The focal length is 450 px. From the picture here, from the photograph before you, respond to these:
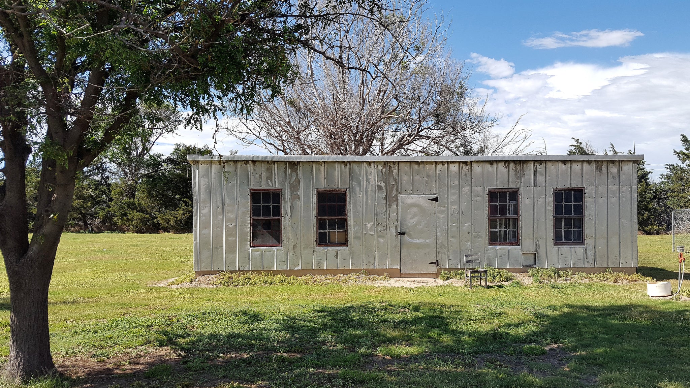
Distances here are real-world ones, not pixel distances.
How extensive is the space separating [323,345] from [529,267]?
25.4 ft

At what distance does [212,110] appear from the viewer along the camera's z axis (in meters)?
6.05

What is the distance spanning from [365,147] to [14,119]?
17.2 metres

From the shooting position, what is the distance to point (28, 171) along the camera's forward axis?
6.27 metres

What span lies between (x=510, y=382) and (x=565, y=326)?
2874 millimetres

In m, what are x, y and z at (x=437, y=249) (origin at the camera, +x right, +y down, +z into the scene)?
(2.46, 1.48, 12.08)

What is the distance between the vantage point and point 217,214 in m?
11.7

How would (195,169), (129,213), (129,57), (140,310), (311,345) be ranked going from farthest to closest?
(129,213) > (195,169) > (140,310) > (311,345) > (129,57)

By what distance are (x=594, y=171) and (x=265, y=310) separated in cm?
937

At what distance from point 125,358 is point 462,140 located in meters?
20.0

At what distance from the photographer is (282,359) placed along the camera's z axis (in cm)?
574

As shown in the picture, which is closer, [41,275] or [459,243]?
[41,275]

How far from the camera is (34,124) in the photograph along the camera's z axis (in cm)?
493

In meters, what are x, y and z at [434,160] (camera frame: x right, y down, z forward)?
(2.37, -0.88, 11.99)

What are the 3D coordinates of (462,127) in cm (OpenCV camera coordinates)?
(590, -336, 2284)

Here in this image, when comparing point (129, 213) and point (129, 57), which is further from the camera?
point (129, 213)

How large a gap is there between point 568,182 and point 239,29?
9.95m

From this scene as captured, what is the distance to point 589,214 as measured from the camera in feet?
39.8

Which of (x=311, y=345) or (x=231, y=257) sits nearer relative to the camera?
(x=311, y=345)

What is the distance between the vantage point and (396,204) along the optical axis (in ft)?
39.6

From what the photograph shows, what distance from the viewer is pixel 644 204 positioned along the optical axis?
30.0 metres

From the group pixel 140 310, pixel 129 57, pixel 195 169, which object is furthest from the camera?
pixel 195 169

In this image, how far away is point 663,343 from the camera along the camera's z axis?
6.27 metres
